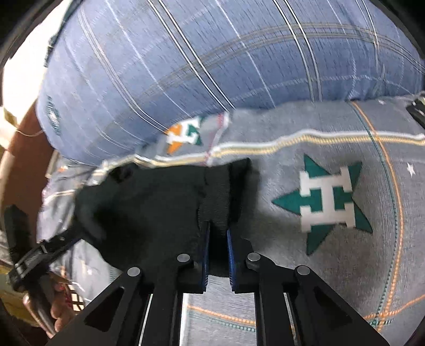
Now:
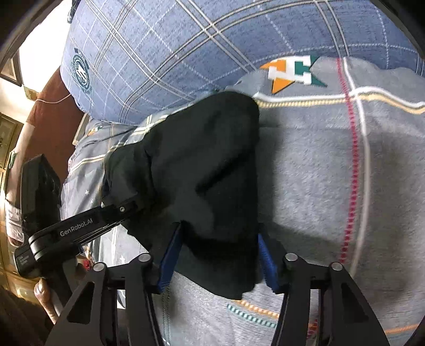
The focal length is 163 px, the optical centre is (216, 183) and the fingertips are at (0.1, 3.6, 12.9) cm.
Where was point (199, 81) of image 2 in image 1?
[133, 139]
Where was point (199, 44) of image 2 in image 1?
[128, 115]
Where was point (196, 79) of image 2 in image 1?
[132, 138]
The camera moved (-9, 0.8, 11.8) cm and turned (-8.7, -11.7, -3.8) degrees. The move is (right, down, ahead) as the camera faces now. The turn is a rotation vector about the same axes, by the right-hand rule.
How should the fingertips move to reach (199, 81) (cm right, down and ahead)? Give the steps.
Match in image 1: (133, 139)
Lens distortion: too large to triangulate
Depth by eye ≈ 25.2 cm
Right of the camera ≈ -3.2 cm
Down from the camera ≈ -18.4 cm
From the fingertips = (right, down, depth) − fingertips = (-3.2, -18.4, 25.2) − (0.1, 3.6, 12.9) = (-3.3, -22.0, 12.3) cm
Would the fingertips close on that exact spot? no
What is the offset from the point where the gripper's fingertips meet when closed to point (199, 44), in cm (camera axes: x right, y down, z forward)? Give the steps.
Match in image 1: (128, 115)
Lens distortion: too large to triangulate
Depth by eye ≈ 17.7 cm
Right of the camera ≈ -2.6 cm
Down from the camera ≈ -20.7 cm
From the fingertips = (right, down, depth) − fingertips = (-2.6, -20.7, 17.7) − (0.1, 3.6, 12.9) = (-2.7, -24.3, 4.8) cm
Would the fingertips close on that exact spot? no
